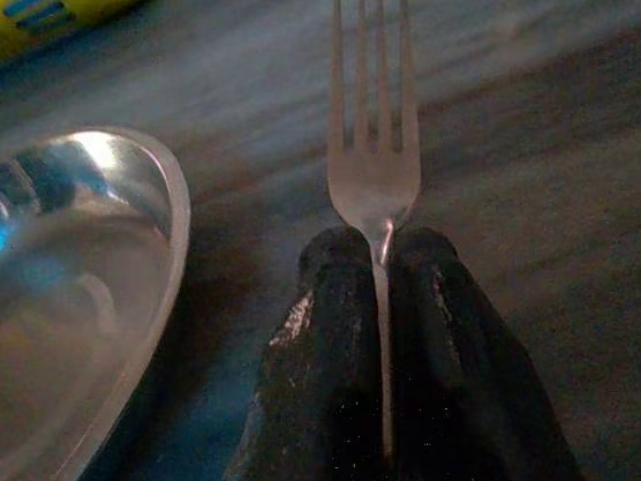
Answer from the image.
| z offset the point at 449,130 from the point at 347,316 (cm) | 8.0 |
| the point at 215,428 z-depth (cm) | 11.3 |
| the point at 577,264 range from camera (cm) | 10.7 |
